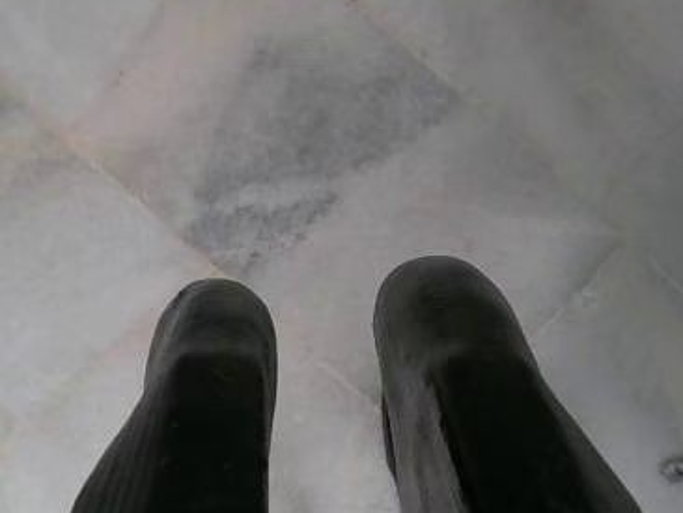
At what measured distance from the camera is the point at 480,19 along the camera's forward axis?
26.00 inches

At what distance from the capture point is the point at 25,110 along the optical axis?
0.662 meters

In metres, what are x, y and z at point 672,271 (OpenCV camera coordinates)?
(0.272, 0.013, 0.651)

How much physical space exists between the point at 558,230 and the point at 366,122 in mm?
186

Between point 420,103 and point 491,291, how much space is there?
0.582 meters

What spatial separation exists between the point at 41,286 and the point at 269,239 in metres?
0.210

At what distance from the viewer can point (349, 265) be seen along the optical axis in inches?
25.85

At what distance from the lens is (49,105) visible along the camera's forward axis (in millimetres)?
662

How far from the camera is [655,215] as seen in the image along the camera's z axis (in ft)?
2.140

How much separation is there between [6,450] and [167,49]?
38.9 cm

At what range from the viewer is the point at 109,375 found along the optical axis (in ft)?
2.155

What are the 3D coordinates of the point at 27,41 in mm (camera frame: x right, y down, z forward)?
(-284, -194, 664)

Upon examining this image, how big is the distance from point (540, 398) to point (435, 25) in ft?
2.066

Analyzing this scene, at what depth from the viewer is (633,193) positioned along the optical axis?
65.3 cm

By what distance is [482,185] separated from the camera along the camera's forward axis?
0.656 m

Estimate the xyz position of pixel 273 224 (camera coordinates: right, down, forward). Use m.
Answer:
(-0.060, -0.028, 0.658)

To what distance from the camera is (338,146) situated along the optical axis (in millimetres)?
659

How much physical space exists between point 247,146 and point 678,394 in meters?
0.418
